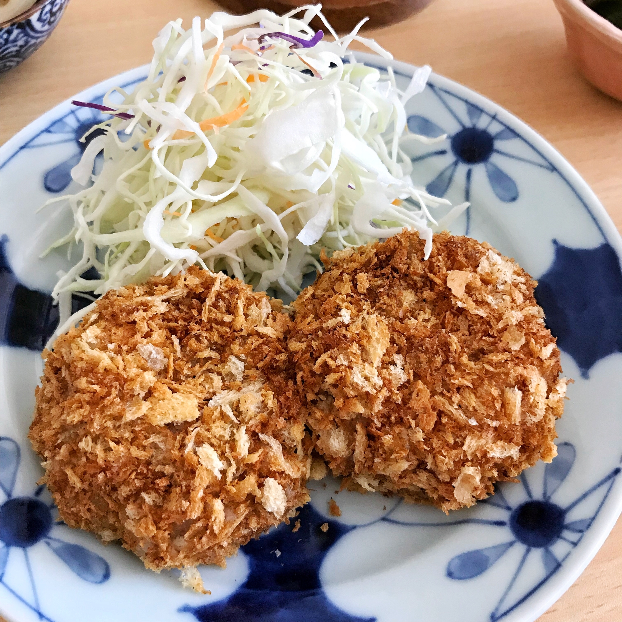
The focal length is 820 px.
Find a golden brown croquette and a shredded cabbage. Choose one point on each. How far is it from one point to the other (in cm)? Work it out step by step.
Golden brown croquette: pixel (174, 421), depth ≈ 22.6 cm
Shredded cabbage: pixel (245, 157), depth ≈ 26.5 cm
Offset in the image plane ≈ 8.2 cm
Depth offset = 26.5 − 22.6 = 3.9 cm
Straight-line distance = √(offset in the image plane² + depth offset²) = √(8.2² + 3.9²) = 9.1 cm
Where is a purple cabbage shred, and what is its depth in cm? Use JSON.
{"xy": [293, 39], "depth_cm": 27.6}
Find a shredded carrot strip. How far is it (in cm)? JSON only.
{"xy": [215, 121], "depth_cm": 26.6}
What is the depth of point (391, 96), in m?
0.287
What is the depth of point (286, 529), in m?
0.243
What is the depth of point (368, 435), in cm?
23.3
